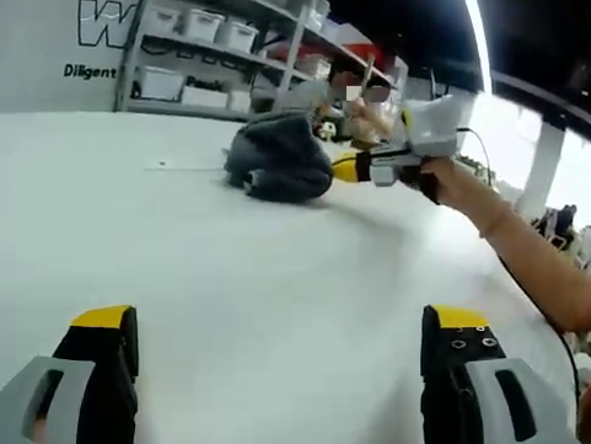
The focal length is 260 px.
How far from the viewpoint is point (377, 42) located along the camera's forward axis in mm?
3857

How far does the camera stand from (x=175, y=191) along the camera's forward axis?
0.908 ft

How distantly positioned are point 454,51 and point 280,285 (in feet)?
16.845

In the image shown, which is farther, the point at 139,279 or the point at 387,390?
the point at 139,279

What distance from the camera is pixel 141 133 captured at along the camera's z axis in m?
0.488

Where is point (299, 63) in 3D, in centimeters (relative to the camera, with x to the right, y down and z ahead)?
(7.2, -190.7, 274.1)

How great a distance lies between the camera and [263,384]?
0.111m

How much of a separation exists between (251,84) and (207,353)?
312.1cm

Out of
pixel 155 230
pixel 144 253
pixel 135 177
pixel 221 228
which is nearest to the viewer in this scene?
pixel 144 253

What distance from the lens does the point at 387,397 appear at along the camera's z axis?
0.115 metres

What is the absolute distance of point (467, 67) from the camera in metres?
3.568

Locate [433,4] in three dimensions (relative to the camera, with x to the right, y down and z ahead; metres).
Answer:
(1.918, -2.763, 2.157)

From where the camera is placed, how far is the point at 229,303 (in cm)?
15.6

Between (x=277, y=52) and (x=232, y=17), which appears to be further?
(x=277, y=52)

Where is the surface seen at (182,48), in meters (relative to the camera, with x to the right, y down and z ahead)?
(-1.098, -1.685, 1.965)

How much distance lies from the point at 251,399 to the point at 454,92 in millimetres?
6606

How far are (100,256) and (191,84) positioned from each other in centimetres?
271.5

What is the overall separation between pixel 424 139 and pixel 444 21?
13.292ft

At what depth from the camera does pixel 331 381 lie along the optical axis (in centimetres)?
12.1

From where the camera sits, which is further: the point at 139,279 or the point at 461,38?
the point at 461,38

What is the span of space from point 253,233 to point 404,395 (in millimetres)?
189

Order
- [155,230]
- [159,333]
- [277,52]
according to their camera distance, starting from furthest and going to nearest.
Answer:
[277,52] → [155,230] → [159,333]

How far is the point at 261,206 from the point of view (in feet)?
1.017
